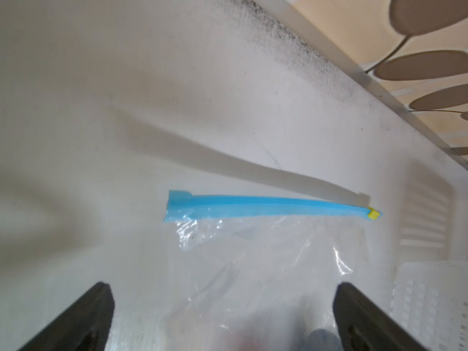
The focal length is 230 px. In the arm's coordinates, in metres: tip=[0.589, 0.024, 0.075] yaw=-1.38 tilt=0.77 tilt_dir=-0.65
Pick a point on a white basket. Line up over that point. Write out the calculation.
White basket: at (460, 303)
Going straight down, the gripper lands at: (172, 259)
Offset right in the image ≈ 0.314 m
Offset up in the image ≈ -0.094 m
Image right, in the arm's axes = (cos(yaw), sin(yaw)) = (cos(-1.38), sin(-1.38)) = (0.190, -0.982)
Image up, in the arm's axes = (-sin(yaw), cos(yaw)) = (0.982, 0.190)
Move = offset right × image right + offset up × image up = 0.314 × (0.190, -0.982) + (-0.094) × (0.982, 0.190) = (-0.033, -0.326) m
Target = tip + move = (0.589, 0.024) + (-0.033, -0.326) = (0.556, -0.302) m
Distance to move = √((-0.033)² + (-0.326)²) = 0.328 m
Lined up already (within 0.02 m)? 0.328 ≥ 0.02, so no
